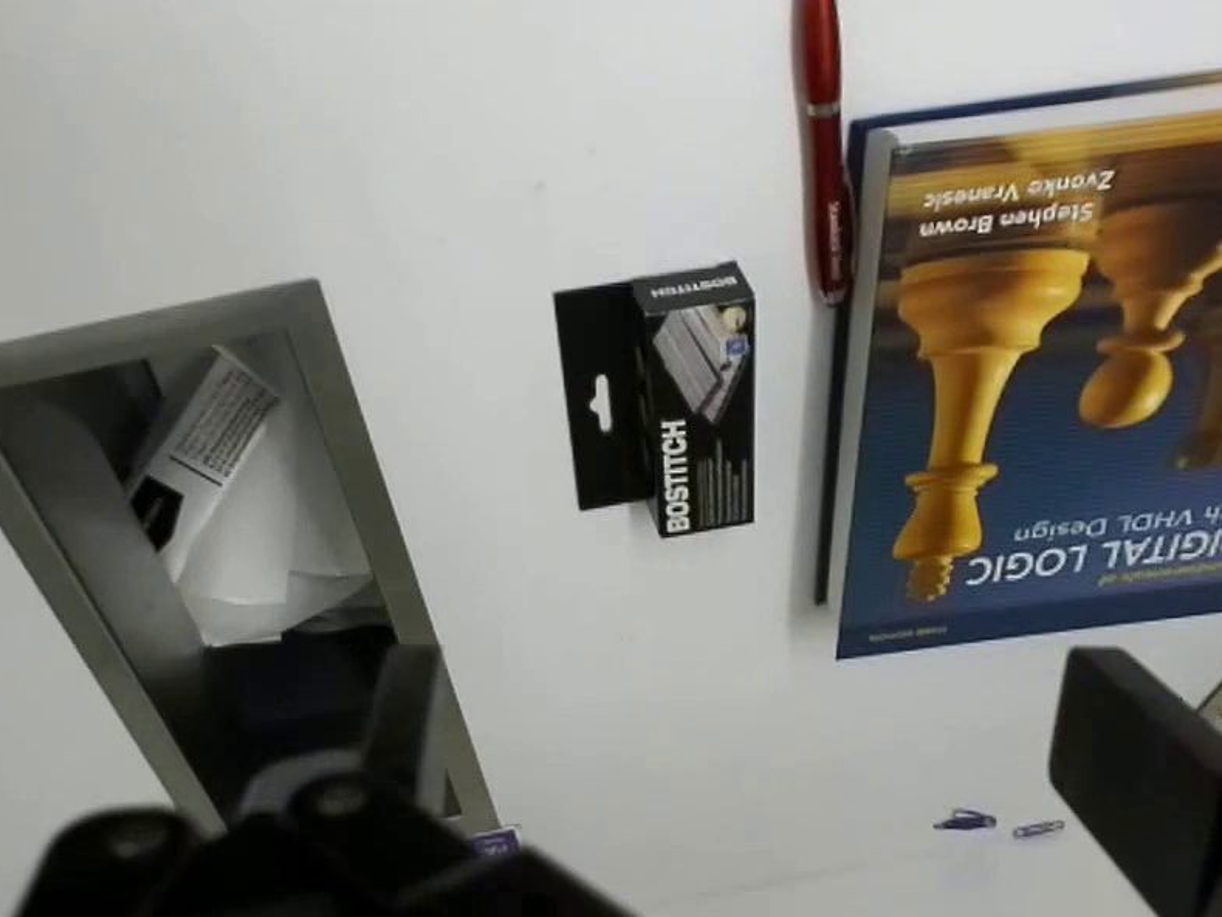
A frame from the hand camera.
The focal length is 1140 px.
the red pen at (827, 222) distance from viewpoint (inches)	16.9
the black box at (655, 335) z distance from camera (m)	0.432
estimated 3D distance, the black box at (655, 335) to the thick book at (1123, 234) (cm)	16.8
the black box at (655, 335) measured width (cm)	7.7
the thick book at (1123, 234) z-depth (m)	0.405
